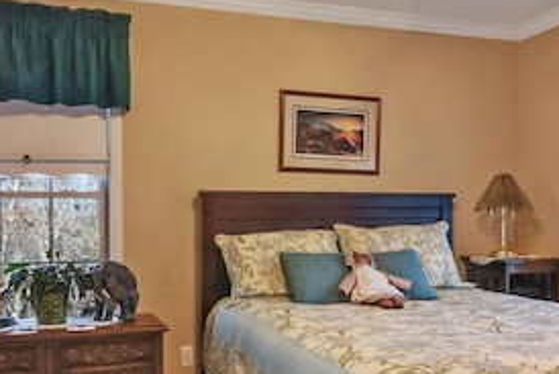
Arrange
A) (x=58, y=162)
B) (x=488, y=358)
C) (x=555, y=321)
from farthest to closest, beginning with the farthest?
(x=58, y=162) > (x=555, y=321) > (x=488, y=358)

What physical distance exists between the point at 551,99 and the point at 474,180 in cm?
72

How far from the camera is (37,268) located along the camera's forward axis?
10.0 ft

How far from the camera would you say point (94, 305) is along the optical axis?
3161mm

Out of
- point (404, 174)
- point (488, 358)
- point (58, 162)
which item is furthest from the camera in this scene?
point (404, 174)

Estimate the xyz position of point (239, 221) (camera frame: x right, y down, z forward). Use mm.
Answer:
(-238, 213, 3513)

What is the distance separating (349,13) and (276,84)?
68 cm

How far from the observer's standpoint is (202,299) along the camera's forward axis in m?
3.45

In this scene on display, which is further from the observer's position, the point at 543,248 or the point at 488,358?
the point at 543,248

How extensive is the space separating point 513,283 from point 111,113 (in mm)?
2739

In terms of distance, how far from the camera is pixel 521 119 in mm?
4348

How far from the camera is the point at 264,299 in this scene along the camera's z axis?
10.1 ft

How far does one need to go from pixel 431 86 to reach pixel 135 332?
8.41ft

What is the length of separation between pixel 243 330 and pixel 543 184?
2.50 meters

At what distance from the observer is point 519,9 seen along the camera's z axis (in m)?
3.95

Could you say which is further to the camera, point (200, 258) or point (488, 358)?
point (200, 258)

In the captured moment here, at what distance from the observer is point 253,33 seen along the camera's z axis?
3743 mm

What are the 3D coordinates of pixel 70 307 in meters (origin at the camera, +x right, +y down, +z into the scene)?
(-1.14, 0.66, 3.21)

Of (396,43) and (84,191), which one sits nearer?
(84,191)

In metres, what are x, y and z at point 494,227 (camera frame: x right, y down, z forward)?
(1.52, 0.30, 4.26)

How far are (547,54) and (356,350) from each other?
308 centimetres

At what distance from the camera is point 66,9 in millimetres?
3317

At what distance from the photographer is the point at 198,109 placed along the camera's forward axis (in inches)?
142
